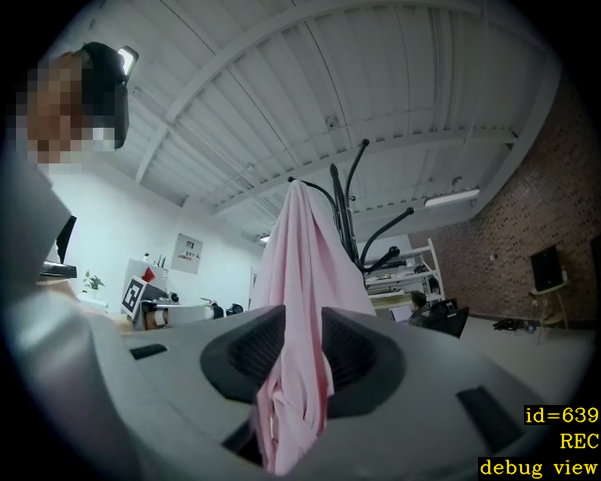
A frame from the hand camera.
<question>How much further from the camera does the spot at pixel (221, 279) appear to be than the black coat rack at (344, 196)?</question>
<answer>7 feet.</answer>
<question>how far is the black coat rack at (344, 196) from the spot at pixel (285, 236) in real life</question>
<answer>1 foot.</answer>
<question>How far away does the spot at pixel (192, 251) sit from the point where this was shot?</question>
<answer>7 feet.</answer>
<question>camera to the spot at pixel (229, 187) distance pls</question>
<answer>7 feet.</answer>
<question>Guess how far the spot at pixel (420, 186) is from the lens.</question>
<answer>7 feet.</answer>
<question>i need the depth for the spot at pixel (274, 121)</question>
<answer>4 feet.</answer>
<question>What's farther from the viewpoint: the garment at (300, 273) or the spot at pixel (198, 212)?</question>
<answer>The spot at pixel (198, 212).</answer>
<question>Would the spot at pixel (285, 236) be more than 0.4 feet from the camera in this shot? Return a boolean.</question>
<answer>True</answer>
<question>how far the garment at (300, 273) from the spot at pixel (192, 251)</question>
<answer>9 feet.</answer>
